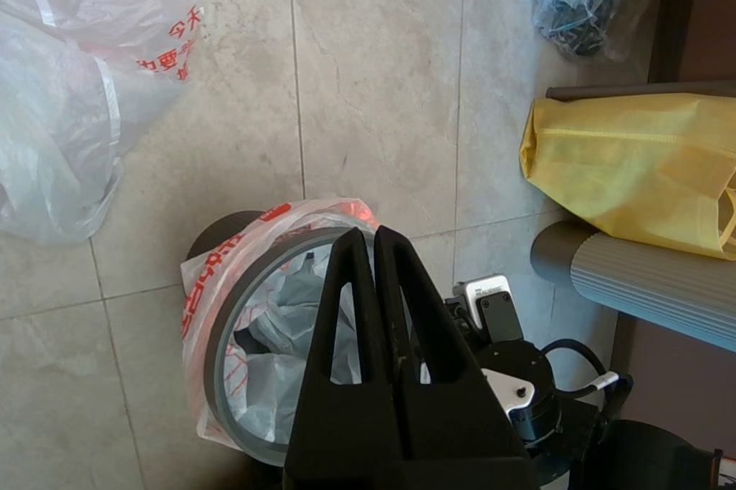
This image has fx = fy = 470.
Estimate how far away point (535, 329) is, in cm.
107.9
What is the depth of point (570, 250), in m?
0.90
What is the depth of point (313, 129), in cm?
70.3
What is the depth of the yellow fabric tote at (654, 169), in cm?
75.1
